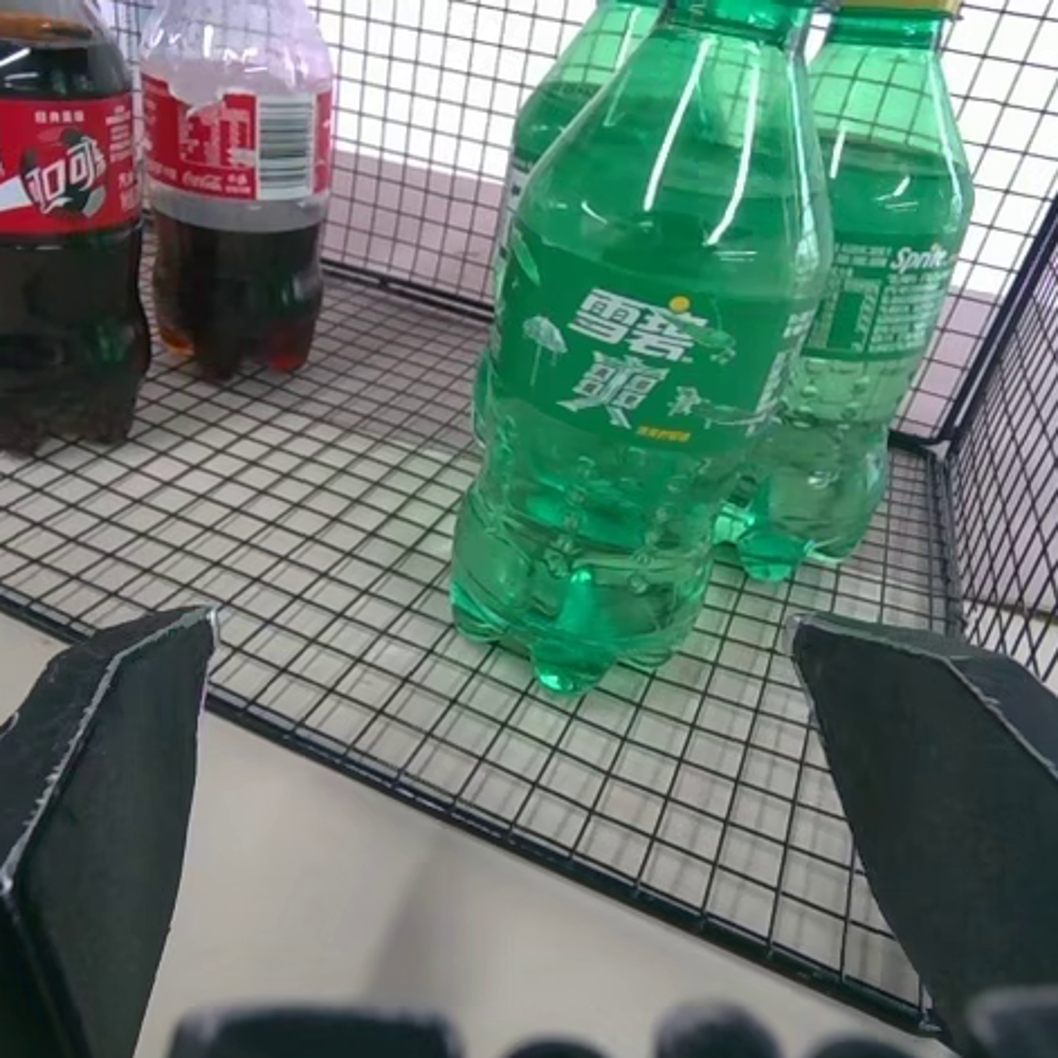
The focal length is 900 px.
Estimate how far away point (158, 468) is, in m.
0.28
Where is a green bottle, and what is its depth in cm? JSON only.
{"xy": [668, 245], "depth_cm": 16.1}
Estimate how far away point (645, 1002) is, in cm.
15.6
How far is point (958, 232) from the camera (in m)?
0.23
